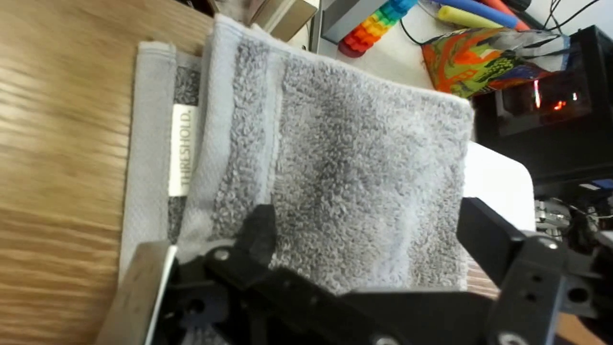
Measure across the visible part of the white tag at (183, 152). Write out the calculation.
True size ≈ 4.0 cm
Opposite edges: (181, 196), (186, 105)
Size in pixels = sqrt((186 - 181)^2 + (196 - 105)^2) = 91 px
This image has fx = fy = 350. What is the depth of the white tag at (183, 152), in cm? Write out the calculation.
Distance = focal length * true size / size in pixels = 350 * 4.0 / 91 = 15.4 cm
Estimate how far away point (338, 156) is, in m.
0.162
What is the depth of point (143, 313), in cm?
8.4
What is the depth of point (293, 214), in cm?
15.5
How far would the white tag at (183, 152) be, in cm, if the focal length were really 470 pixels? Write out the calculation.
Distance = focal length * true size / size in pixels = 470 * 4.0 / 91 = 20.7 cm
